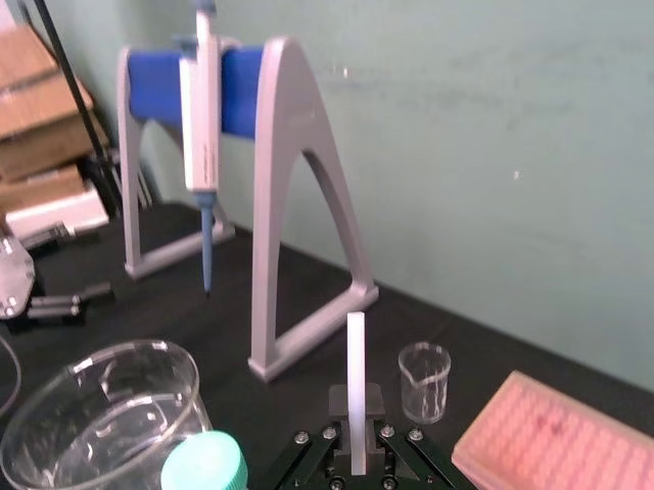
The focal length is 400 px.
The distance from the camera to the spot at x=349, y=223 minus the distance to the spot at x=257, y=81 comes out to 9 cm.
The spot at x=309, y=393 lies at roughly 35 cm from the camera.
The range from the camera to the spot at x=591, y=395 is 32 cm.
